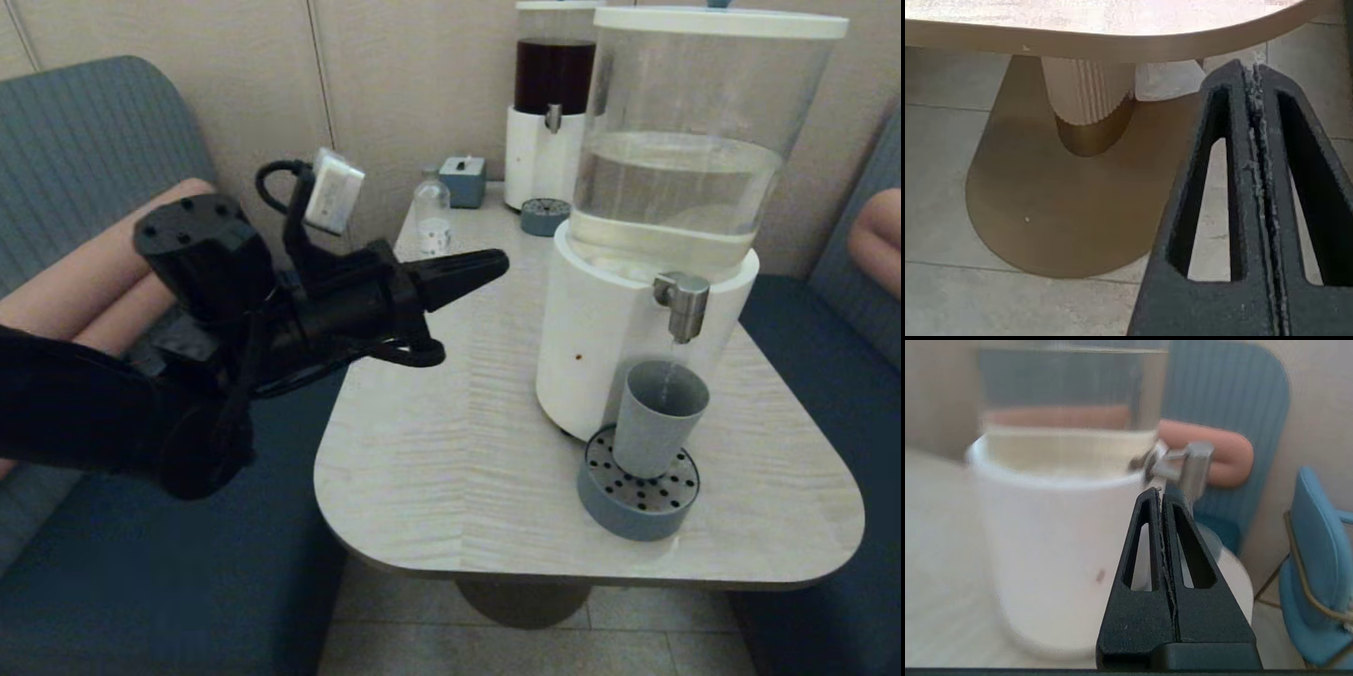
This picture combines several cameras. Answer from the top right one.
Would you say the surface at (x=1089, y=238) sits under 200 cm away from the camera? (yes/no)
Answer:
Yes
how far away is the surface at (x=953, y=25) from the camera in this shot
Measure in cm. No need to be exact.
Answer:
35 cm
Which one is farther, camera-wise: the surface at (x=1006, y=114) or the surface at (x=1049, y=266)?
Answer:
The surface at (x=1006, y=114)
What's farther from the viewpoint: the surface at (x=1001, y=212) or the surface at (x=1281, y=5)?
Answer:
The surface at (x=1001, y=212)
